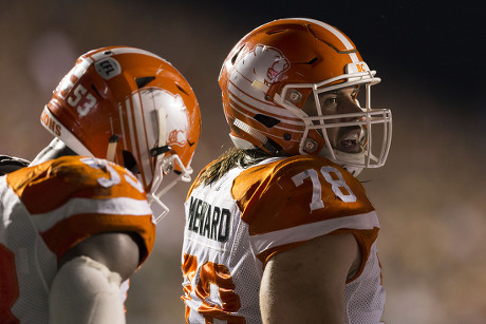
Input: What is the depth value of the jersey nameplate at (208,220)? Answer in m. Answer in JSON.
Output: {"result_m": 2.15}
Input: Looking at this photo, what's the depth of the orange jersey sleeve at (82,202)? Answer in m. Answer in JSON.
Output: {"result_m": 1.58}
Input: Please report how much more distance separates the camera from the surface at (146,83) than from the surface at (32,175). Answer in m. Answer in JSON.
Output: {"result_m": 0.32}
Input: Check which of the surface at (249,53) and the football helmet at (129,114) is farther from the camera. Answer in JSON.
Output: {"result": "surface at (249,53)"}
Input: depth from camera for the surface at (260,92)
Answer in m. Answer in JSON.
Output: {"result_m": 2.23}
